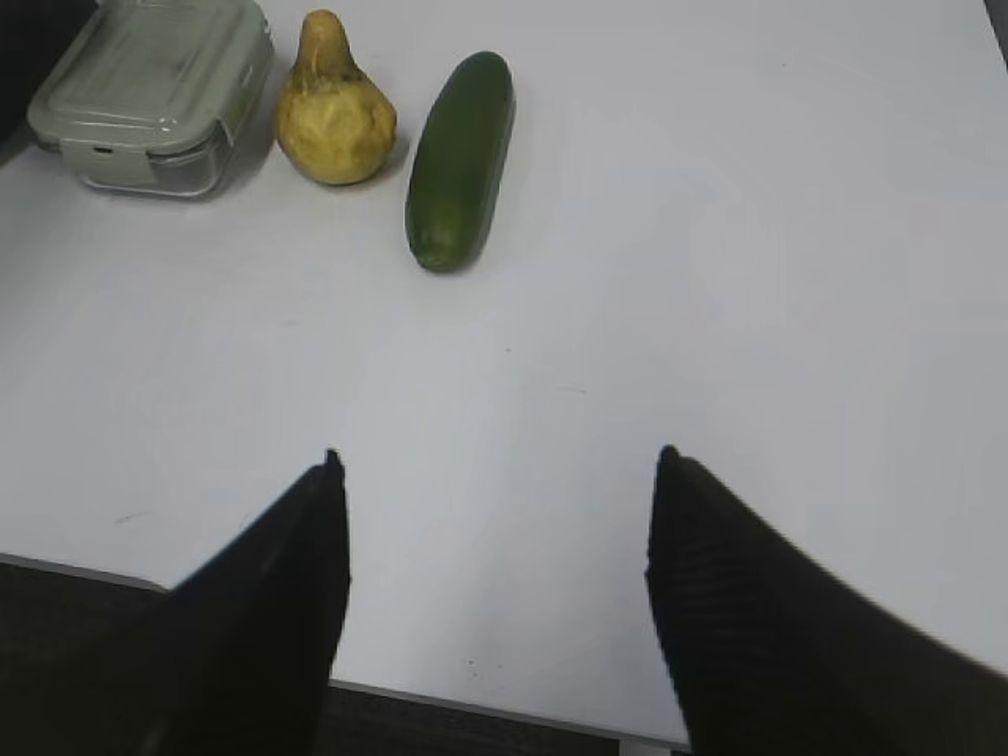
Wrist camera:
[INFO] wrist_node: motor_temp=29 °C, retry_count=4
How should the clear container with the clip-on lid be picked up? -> Grip it firmly by its sides and keep it level, without pulling on the lid clips.
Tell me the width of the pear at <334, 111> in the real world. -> 6.0 cm
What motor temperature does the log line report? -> The log line reports a motor temperature of 29 °C.
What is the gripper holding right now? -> Nothing, it's empty.
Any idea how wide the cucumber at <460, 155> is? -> 5.0 cm
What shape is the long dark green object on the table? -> It is a long cylinder with rounded ends.
